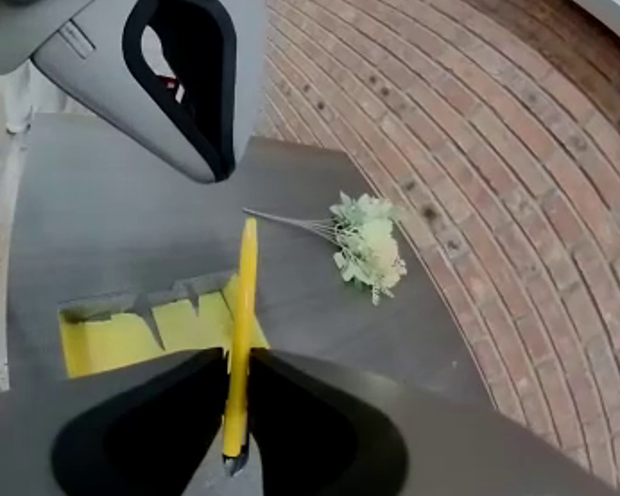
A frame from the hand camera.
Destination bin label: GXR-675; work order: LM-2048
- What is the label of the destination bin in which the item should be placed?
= The destination bin label is GXR-675.
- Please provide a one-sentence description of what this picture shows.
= The picture shows a gripper holding a slender yellow object above a grey surface, on which there are pale artificial-looking flowers and a yellow-lined recess or container, with curved rows of brick alongside.
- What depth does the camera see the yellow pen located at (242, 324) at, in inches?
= 4.6
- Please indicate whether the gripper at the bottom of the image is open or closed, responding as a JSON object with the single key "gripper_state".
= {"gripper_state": "closed"}
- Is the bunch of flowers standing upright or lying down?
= Lying down
